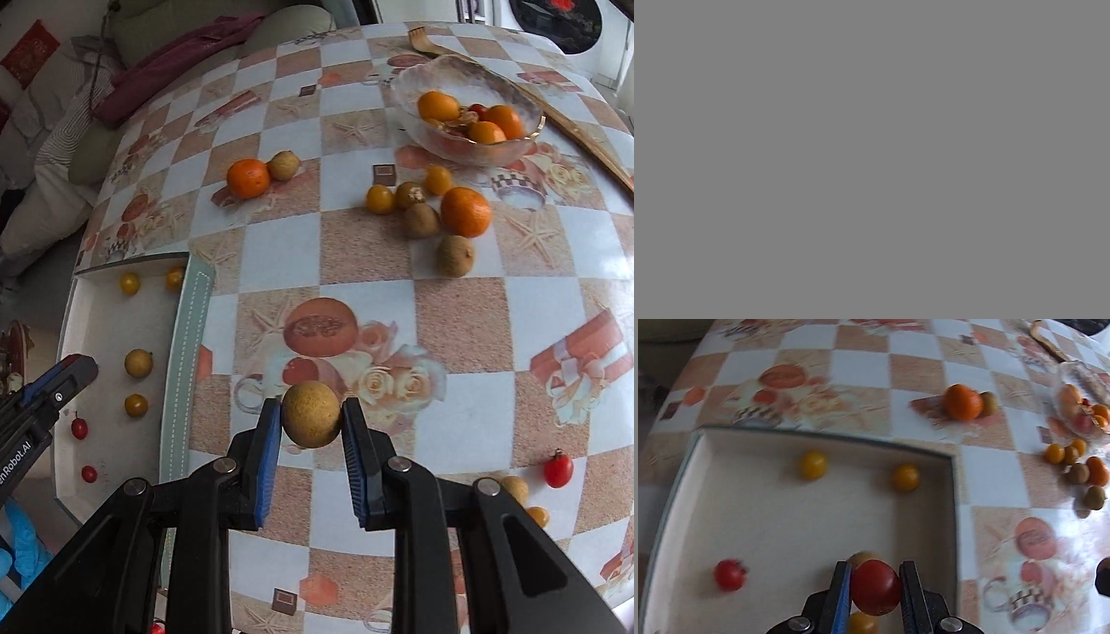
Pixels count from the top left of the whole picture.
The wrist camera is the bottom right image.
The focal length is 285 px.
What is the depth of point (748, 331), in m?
0.310
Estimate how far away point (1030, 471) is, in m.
0.261
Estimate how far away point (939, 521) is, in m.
0.220
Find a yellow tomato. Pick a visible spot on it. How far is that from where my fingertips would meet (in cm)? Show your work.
Where the fingertips would meet: pixel (876, 570), depth ≈ 13.1 cm
Yellow tomato: pixel (812, 464), depth ≈ 21.2 cm
Ahead = object depth - fingertip depth = 21.2 - 13.1 = 8.1 cm
Right of the fingertips ≈ -4.8 cm
Down from the fingertips ≈ -5.9 cm
Straight-line distance = sqrt(ahead^2 + right^2 + down^2) = sqrt(8.1^2 + (-4.8)^2 + (-5.9)^2) = 11.1 cm
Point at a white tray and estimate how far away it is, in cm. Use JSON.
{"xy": [948, 505], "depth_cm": 20.4}
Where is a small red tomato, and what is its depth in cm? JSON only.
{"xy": [730, 574], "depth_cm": 16.6}
